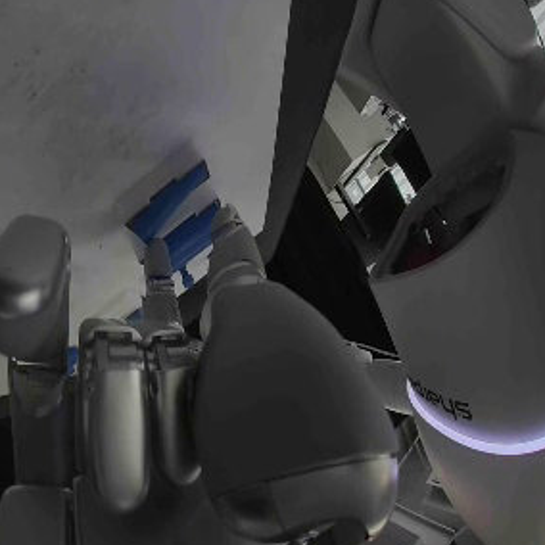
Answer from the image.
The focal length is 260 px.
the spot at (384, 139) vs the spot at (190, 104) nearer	The spot at (190, 104)
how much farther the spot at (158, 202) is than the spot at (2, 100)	9.0 cm
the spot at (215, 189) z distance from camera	19.9 cm
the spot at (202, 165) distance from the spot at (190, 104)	3.2 cm
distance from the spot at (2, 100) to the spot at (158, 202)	9.3 cm
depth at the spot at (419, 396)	25.1 cm
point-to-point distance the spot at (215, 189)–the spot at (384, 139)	162.3 cm
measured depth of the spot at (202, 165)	14.0 cm
